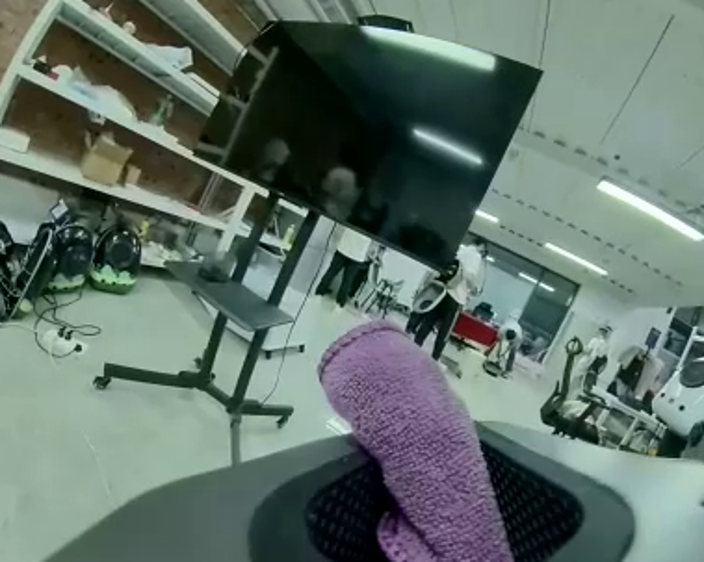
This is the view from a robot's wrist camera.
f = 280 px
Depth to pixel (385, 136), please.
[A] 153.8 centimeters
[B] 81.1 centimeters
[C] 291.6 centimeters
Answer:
B
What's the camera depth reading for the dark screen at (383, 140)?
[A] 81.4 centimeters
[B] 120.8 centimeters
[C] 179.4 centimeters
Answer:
A
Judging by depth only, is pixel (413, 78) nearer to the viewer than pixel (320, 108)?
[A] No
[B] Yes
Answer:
B
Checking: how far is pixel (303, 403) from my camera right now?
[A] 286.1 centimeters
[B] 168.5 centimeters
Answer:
B
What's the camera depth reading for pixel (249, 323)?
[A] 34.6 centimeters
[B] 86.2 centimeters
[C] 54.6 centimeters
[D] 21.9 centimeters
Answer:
B
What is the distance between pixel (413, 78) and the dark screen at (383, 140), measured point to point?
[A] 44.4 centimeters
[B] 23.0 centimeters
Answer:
B
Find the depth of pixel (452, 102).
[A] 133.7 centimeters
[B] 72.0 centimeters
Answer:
B
